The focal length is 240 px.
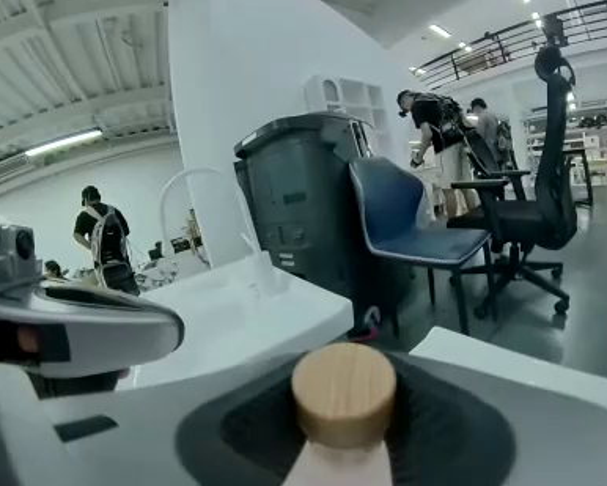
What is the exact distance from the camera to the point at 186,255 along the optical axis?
151.2 cm

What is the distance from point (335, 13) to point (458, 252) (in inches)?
135.67

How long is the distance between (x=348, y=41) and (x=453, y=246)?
3.068 m

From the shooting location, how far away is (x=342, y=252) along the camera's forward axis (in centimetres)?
96.2

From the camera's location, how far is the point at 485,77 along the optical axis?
338.5cm

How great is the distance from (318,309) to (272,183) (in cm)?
74.8

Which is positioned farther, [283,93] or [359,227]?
[283,93]

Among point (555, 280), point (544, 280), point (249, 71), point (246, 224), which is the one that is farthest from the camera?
point (249, 71)

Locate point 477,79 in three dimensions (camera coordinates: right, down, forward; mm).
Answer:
(3521, -3488, 3535)

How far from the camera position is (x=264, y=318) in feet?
1.518

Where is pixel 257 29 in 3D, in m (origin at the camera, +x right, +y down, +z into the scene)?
(-0.541, -2.076, 1.873)

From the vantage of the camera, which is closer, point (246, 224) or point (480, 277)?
point (246, 224)

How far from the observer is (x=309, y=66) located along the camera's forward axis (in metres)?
2.182

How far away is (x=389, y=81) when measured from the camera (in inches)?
107.94

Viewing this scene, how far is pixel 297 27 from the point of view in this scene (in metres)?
2.086

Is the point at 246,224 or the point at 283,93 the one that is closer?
the point at 246,224

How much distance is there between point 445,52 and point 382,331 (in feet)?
20.780

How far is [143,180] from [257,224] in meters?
3.161

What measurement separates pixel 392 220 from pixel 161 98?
319.1 centimetres

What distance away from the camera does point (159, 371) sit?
1.136 feet

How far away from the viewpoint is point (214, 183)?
118.7 cm

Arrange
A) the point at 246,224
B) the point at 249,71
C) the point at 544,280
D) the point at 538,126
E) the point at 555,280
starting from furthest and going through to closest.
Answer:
the point at 538,126 > the point at 249,71 > the point at 555,280 > the point at 544,280 > the point at 246,224

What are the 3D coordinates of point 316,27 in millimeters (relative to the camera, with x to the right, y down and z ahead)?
(55, -2501, 2196)
